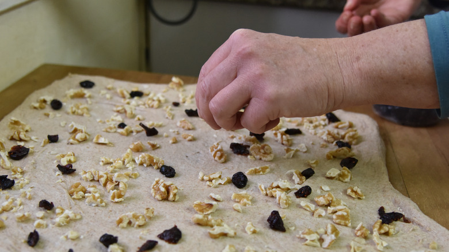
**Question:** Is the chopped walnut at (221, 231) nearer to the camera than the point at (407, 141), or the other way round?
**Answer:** The chopped walnut at (221, 231).

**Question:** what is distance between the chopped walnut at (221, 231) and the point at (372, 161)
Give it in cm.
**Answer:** Around 19.5 cm.

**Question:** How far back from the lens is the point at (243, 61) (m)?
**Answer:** Around 0.524 m.

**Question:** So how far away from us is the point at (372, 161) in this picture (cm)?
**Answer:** Around 59.9 cm.

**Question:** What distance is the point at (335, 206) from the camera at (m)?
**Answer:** Around 0.520 m.

